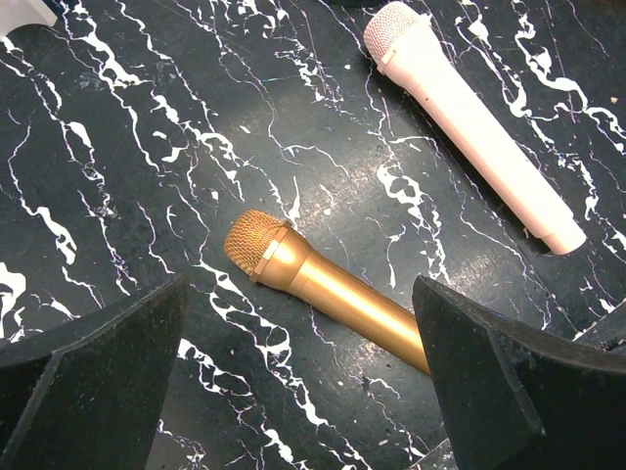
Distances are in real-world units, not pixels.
Between pixel 359,313 and pixel 377,352, the distance is 0.05 meters.
Measured from the camera, pixel 413,143 is 0.32 meters away.
Comparing pixel 377,100 and pixel 359,313, the more distant object is pixel 377,100.
